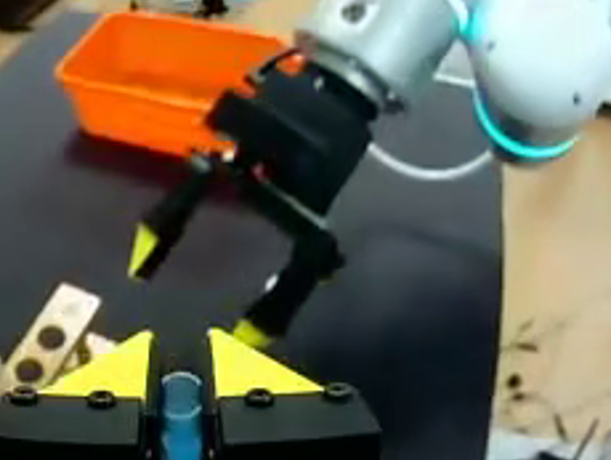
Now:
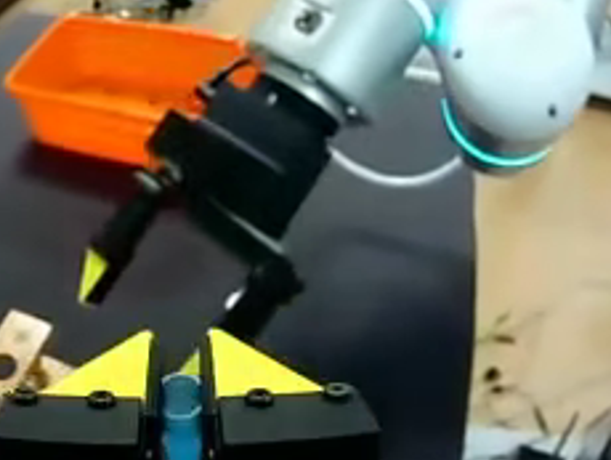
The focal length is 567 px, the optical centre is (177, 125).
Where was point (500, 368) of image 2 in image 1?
[522, 375]
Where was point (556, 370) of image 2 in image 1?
[577, 379]
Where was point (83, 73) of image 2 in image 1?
[129, 67]
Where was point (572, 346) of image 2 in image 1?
[594, 355]
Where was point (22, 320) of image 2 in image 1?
[72, 294]
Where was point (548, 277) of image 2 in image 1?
[572, 286]
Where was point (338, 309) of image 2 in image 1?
[370, 299]
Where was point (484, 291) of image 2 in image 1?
[509, 297]
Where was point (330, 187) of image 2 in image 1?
[368, 177]
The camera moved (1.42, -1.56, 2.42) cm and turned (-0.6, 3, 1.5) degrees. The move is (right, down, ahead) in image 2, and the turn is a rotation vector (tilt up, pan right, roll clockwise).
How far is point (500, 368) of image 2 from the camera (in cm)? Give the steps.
Same point in image 1: (522, 375)
Lens distortion: too large to triangulate
Estimated depth ≈ 111.8 cm
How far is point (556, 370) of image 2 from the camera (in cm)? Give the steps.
Same point in image 1: (577, 379)
Lens distortion: too large to triangulate
Estimated depth ≈ 108.5 cm
